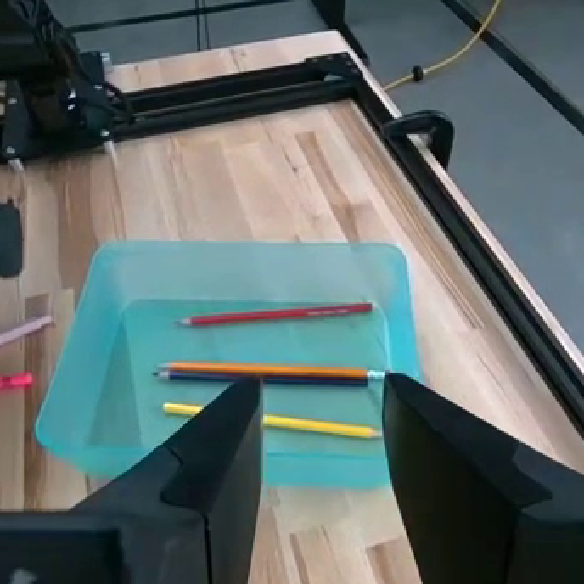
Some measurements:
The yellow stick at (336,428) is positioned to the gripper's right.
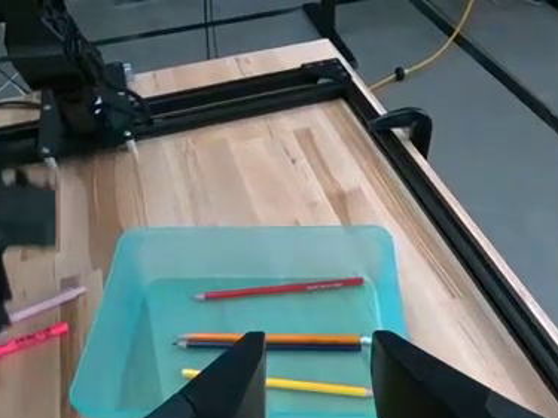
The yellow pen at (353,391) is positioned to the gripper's right.
